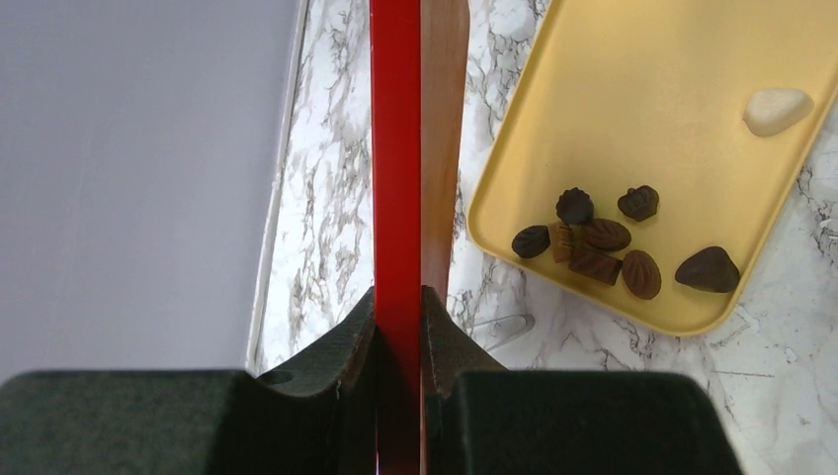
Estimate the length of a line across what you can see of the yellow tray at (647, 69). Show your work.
Actual size ≈ 22.5 cm
Edge pixels: (527, 65), (791, 185)
Size in pixels = sqrt((791 - 527)^2 + (185 - 65)^2) = 290 px
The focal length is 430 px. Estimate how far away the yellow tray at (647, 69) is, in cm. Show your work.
Depth = focal length * actual size / size in pixels = 430 * 22.5 / 290 = 33.4 cm
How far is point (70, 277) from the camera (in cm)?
49.1
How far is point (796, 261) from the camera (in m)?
0.26
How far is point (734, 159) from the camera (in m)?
0.29
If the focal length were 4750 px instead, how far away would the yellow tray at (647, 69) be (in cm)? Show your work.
Depth = focal length * actual size / size in pixels = 4750 * 22.5 / 290 = 368.5 cm
